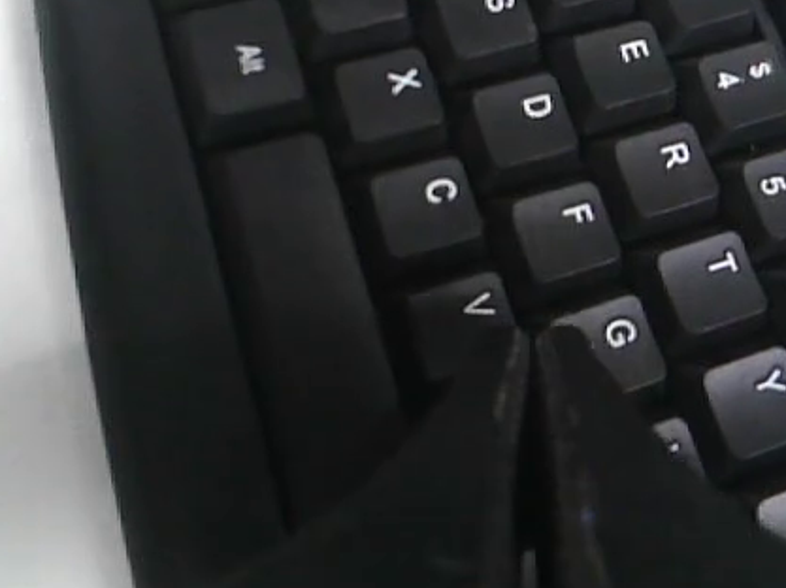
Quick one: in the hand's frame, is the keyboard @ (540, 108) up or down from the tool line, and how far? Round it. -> Shift 3 centimetres up.
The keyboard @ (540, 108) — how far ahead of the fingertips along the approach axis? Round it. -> About 4 centimetres along the axis.
